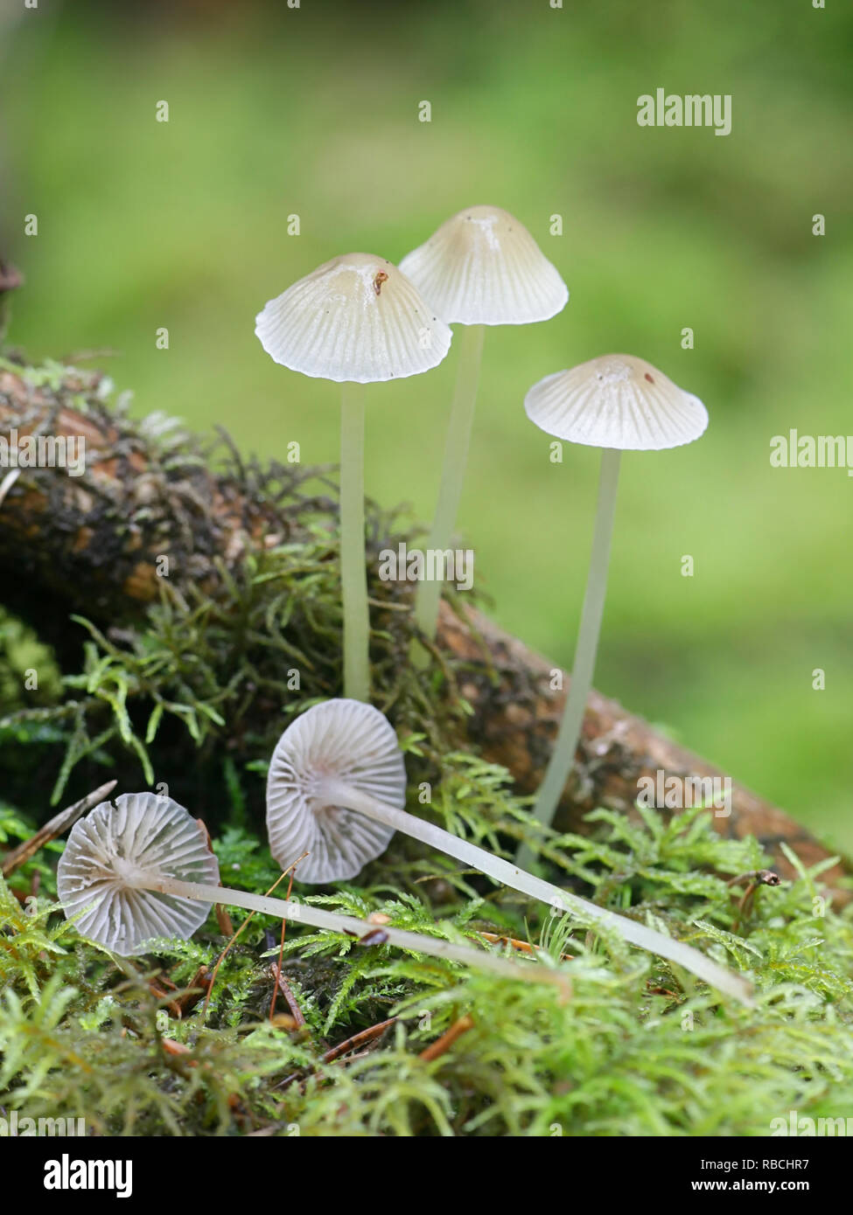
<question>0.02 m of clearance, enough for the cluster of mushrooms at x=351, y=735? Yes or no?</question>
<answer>No</answer>
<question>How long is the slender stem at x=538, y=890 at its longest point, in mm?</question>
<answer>36 mm</answer>
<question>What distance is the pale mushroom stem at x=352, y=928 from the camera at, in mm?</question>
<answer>104 mm</answer>
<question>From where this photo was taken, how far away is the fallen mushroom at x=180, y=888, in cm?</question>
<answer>11 cm</answer>
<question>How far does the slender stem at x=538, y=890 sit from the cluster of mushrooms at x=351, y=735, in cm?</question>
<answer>2 cm</answer>
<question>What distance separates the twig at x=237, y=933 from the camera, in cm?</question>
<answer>11 cm</answer>
